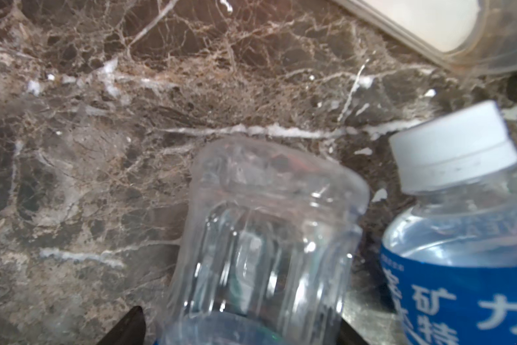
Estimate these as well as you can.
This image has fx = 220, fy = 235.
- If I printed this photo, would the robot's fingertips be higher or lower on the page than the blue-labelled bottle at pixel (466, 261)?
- lower
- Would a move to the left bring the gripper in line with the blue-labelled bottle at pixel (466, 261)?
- no
